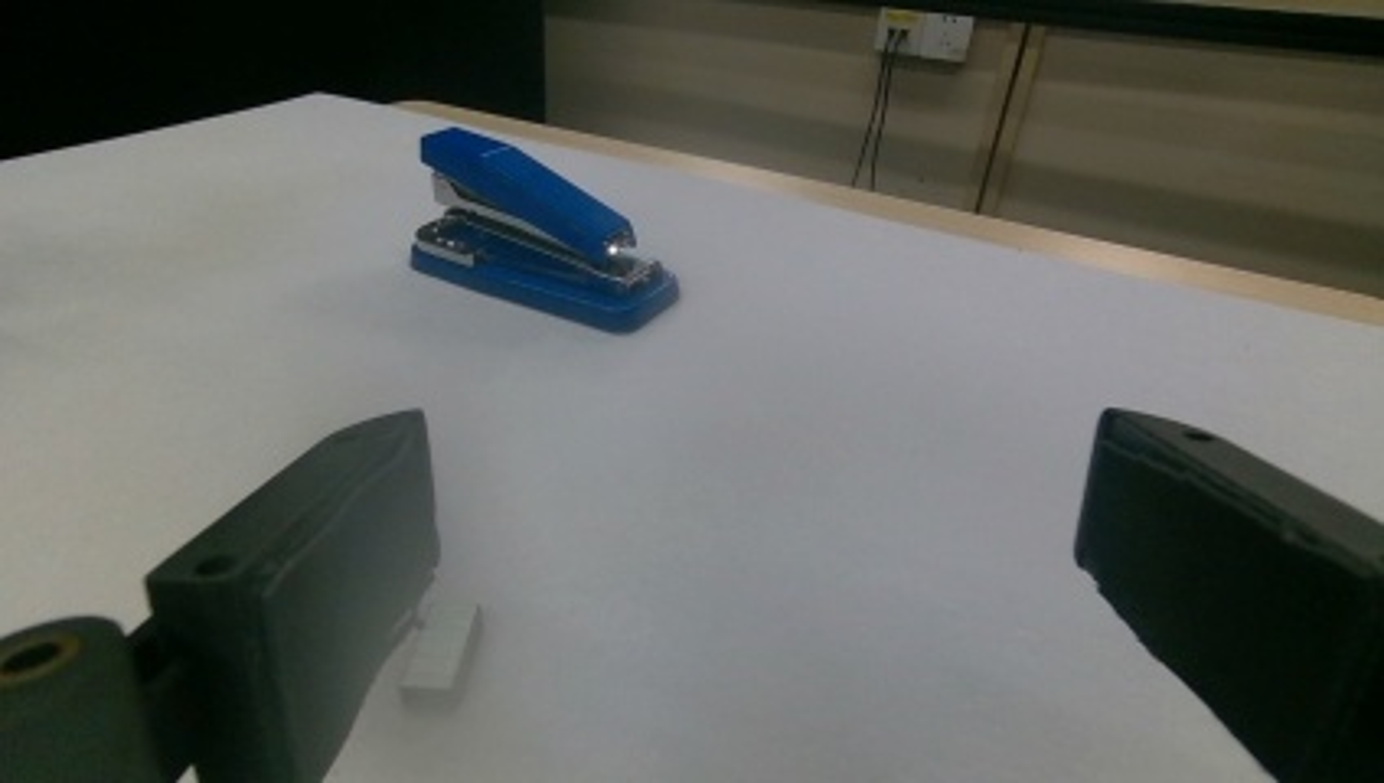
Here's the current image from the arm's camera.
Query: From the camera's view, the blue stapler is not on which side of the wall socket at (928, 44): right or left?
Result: Right.
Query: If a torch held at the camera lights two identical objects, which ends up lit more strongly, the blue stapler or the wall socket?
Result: The blue stapler.
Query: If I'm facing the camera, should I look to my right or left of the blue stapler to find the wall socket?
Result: Left.
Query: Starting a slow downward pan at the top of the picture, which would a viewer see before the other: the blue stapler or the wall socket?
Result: The wall socket.
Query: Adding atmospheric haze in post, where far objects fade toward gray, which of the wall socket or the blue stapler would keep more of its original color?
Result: The blue stapler.
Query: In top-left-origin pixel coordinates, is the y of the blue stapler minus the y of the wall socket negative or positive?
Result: Positive.
